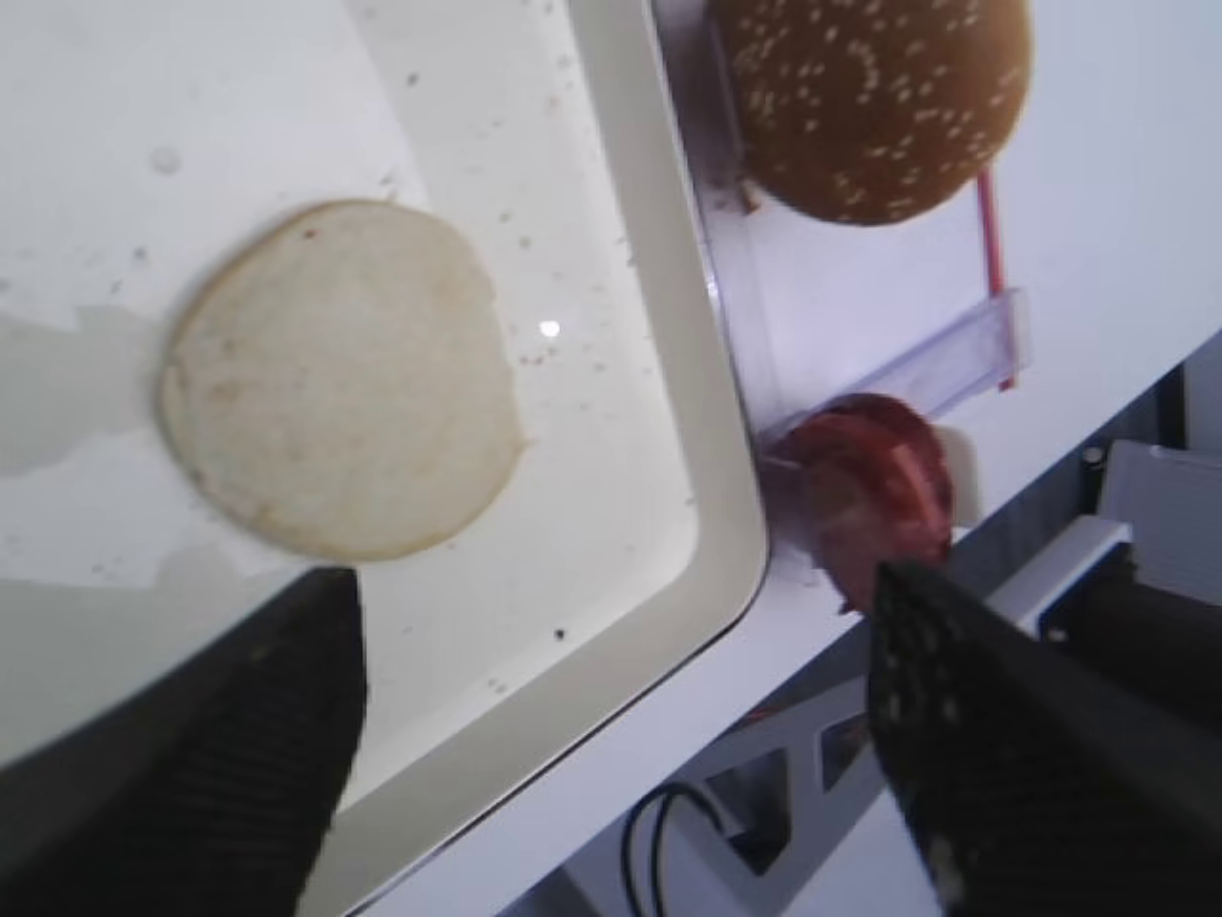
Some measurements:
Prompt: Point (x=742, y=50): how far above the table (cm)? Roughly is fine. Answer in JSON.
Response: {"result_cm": 4}

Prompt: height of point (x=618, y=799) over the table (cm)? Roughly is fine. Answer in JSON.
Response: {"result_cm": 0}

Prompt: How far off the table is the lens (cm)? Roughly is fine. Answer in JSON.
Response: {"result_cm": 23}

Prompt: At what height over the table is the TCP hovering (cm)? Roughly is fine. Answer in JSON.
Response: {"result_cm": 14}

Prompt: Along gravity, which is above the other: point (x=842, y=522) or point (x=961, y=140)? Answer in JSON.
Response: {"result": "point (x=961, y=140)"}

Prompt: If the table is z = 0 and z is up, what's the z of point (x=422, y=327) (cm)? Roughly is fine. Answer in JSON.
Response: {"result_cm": 2}

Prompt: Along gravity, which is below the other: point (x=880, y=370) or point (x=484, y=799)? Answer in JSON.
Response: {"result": "point (x=880, y=370)"}

